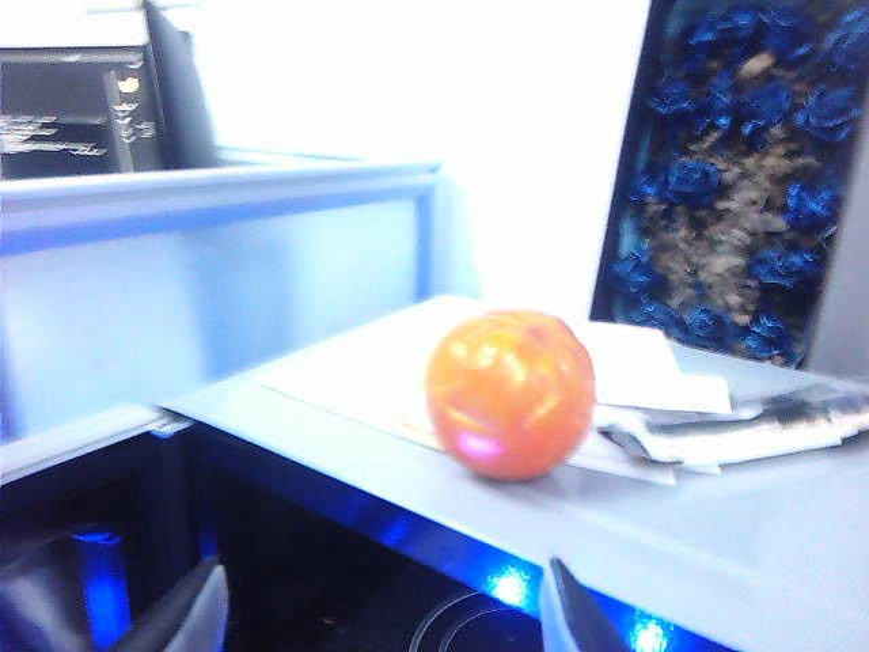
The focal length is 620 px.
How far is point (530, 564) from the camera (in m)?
0.231
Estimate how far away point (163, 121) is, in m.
0.610
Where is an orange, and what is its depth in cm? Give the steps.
Position in the image: (512, 394)
Endpoints: (504, 309), (517, 479)
Size in the image = √((517 − 504)² + (479 − 309)²) = 170 px
Physical size ≈ 7.4 cm
Distance from the camera = focal length × physical size / size in the image = 620 × 7.4 / 170 = 27.0 cm
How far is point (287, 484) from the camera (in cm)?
30.3
